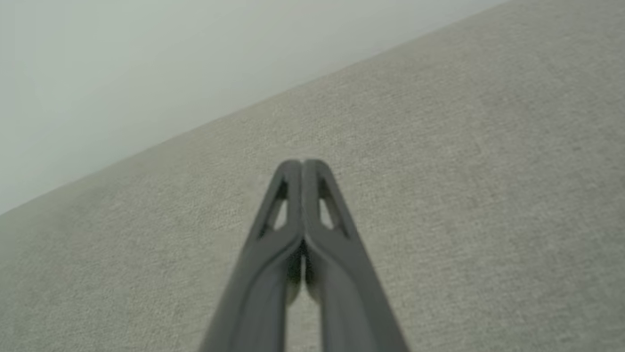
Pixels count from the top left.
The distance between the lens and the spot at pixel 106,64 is 67.5 cm.
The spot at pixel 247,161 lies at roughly 37.9 cm from the camera.
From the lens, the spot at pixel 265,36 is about 63.2 cm away.
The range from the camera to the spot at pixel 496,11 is 42.6 cm.
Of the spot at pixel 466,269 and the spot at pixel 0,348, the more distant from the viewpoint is the spot at pixel 0,348.
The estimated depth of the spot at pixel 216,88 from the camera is 68.8 cm.
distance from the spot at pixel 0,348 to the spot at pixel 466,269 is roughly 34.4 cm
